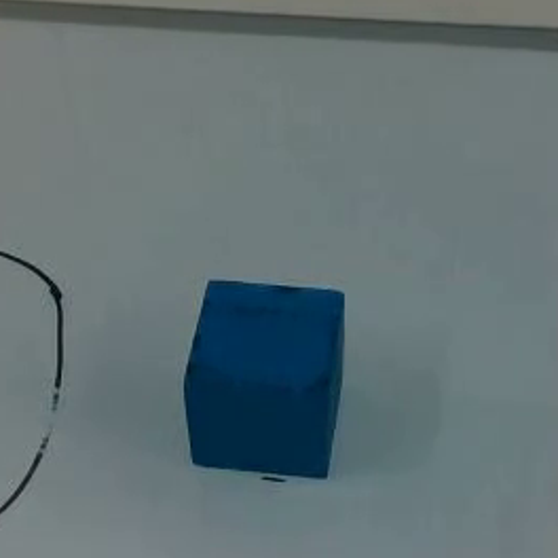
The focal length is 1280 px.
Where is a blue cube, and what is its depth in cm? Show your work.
Pixel: (265, 366)
Opposite edges: (256, 471), (270, 285)
Size in the image = sqrt((270 - 256)^2 + (471 - 285)^2) = 187 px
Actual size ≈ 6.8 cm
Depth = focal length * actual size / size in the image = 1280 * 6.8 / 187 = 46.5 cm
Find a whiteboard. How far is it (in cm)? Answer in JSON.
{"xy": [138, 155], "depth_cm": 59.3}
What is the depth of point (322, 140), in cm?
59.3
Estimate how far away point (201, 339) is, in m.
0.45
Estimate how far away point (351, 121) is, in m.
0.60
